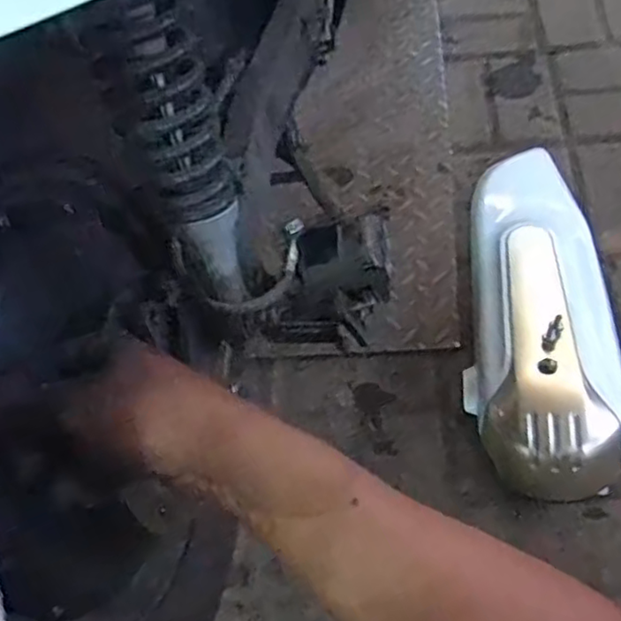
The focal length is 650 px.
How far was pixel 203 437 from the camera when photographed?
0.989ft

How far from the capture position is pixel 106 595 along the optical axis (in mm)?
478

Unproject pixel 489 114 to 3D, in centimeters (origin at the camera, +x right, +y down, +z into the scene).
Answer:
(27.7, -29.4, 100.3)

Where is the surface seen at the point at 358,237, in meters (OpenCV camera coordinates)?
(0.036, -0.049, 0.460)

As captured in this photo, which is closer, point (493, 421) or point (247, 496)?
point (247, 496)

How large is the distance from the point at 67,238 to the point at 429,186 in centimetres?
63.0

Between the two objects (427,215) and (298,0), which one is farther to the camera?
(427,215)

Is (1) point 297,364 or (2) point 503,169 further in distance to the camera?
(2) point 503,169

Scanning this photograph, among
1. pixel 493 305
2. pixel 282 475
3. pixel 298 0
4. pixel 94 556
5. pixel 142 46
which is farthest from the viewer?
pixel 493 305

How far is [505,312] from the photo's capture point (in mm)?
722

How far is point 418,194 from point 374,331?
0.240 meters

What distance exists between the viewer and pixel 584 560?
23.52 inches

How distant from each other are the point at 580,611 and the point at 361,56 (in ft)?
3.321

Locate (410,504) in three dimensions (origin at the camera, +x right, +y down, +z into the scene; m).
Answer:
(0.048, 0.094, 0.301)

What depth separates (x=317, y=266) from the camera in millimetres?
454

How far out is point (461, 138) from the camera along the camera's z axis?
0.980 metres

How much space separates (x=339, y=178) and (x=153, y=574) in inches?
24.13

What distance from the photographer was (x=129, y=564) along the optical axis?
0.503 meters

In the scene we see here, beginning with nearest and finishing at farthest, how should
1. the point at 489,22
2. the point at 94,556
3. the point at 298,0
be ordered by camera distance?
the point at 94,556 < the point at 298,0 < the point at 489,22

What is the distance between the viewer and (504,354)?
68.5 cm

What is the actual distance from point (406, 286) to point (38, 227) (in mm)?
526

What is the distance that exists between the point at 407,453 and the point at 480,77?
0.643 m

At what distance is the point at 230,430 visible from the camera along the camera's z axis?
0.298 m
